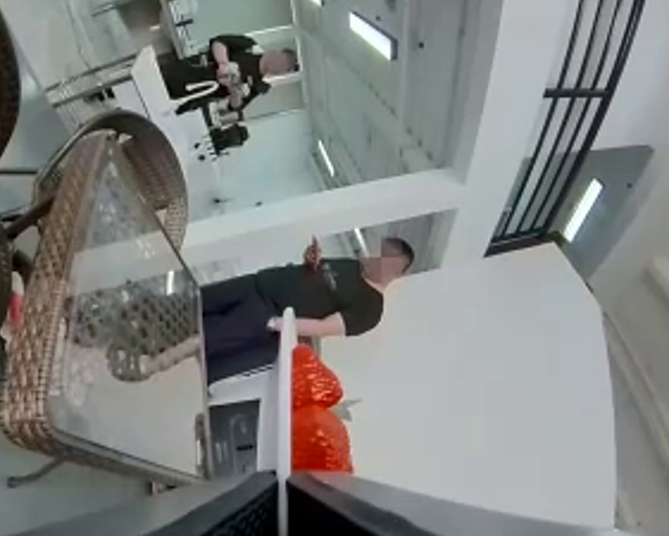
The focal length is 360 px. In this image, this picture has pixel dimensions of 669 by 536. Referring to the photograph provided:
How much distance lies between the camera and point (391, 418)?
2.39 m

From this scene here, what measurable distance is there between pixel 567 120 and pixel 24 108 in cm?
324.7

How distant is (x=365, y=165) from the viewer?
5.02 m

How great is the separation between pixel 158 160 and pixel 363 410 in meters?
2.08

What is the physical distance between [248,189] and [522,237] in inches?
169.30

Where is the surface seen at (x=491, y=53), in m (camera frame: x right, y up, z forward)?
(0.858, 1.140, 1.754)

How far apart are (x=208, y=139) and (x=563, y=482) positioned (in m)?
4.90

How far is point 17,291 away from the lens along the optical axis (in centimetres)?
57.7

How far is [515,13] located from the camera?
61.16 inches

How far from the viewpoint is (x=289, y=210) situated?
2.30m

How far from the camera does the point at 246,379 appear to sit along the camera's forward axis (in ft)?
7.18

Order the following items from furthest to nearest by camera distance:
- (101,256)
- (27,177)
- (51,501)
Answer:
1. (27,177)
2. (51,501)
3. (101,256)

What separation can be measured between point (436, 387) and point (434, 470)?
592 mm

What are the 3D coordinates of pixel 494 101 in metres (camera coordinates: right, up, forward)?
(0.931, 0.958, 1.956)

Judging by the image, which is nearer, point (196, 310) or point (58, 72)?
point (196, 310)

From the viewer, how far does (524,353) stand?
2666mm

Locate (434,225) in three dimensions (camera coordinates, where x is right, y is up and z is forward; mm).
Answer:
(853, 368, 3067)

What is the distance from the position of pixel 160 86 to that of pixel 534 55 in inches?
79.66

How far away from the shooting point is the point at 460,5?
7.094 ft

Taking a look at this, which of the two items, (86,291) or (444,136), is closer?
(86,291)

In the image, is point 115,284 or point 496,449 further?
point 496,449

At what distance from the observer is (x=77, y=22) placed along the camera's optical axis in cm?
208.8

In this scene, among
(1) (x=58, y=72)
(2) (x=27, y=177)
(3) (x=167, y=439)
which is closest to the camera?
(3) (x=167, y=439)
